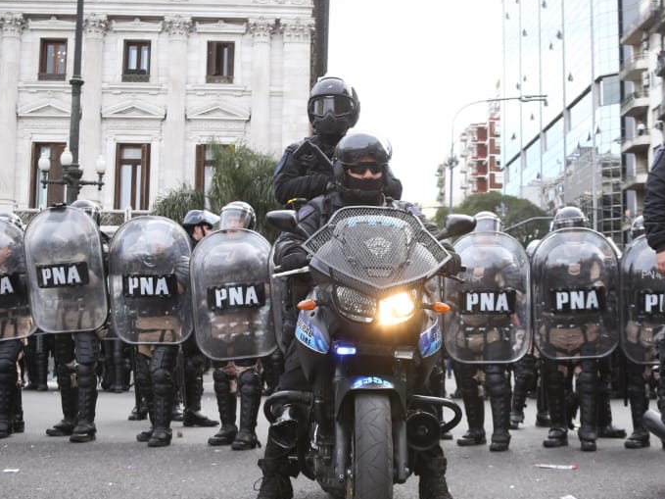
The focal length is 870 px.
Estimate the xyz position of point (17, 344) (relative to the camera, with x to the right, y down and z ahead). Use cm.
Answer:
(-286, 88, 828)

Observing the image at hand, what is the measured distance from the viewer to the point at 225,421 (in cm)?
778

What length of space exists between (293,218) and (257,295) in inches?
141

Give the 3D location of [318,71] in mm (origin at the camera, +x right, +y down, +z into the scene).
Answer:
(-960, -13861, 69174)

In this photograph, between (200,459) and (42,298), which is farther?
(42,298)

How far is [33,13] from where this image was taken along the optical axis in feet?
151

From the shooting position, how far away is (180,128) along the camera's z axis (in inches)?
1769

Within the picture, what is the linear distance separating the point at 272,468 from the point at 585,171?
7287cm

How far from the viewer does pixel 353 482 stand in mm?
3380

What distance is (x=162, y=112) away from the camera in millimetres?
45201

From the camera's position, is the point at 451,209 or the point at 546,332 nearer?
the point at 546,332

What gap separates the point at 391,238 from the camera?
3.65 m

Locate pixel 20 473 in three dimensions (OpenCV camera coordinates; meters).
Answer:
(-2.05, 1.48, 5.94)

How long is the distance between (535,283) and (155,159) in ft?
129

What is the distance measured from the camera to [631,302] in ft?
24.5

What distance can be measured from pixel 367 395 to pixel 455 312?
4156mm

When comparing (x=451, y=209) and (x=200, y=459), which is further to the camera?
(x=451, y=209)

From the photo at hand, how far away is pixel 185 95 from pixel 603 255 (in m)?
40.0

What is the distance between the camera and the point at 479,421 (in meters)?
7.55

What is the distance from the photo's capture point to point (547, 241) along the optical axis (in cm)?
753

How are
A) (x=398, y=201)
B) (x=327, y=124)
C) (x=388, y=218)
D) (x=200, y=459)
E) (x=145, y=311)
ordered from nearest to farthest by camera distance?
(x=388, y=218) < (x=398, y=201) < (x=327, y=124) < (x=200, y=459) < (x=145, y=311)

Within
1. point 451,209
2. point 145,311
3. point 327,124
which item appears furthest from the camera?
point 451,209

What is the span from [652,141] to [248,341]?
47.9 m
